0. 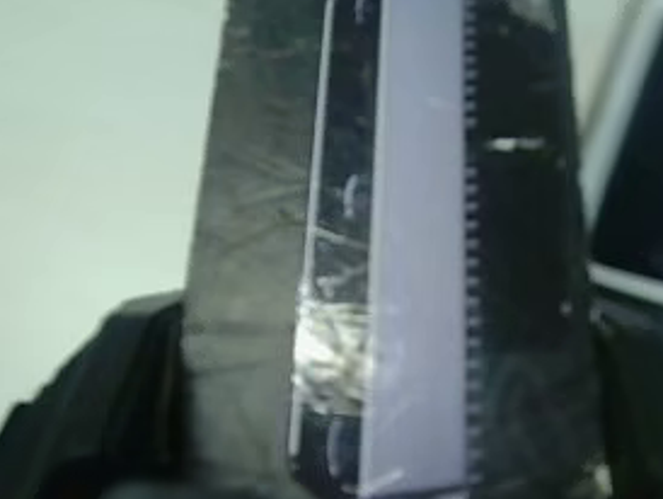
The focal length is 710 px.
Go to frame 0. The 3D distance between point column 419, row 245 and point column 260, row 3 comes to 2 in.
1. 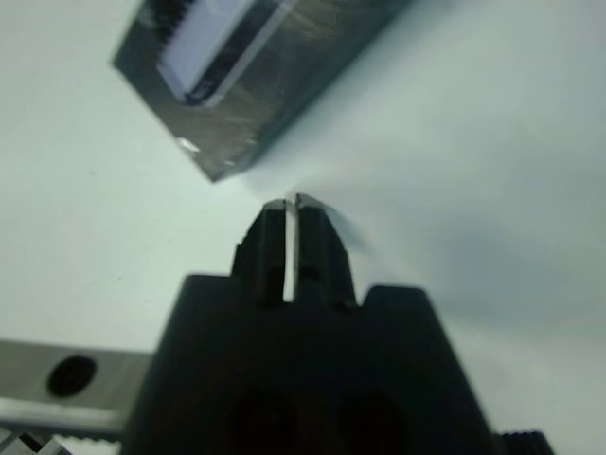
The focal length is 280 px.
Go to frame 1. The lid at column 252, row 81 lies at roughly 3 in from the camera.
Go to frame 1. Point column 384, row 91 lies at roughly 3 in from the camera.
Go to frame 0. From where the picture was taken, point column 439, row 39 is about 4 in away.
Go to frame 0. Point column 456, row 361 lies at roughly 3 in from the camera.
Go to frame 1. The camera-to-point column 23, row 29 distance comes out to 5 in.
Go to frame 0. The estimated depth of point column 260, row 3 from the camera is 5 in.
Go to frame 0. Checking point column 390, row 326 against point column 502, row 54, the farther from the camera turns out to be point column 502, row 54.
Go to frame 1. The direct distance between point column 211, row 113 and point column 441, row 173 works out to 3 in.
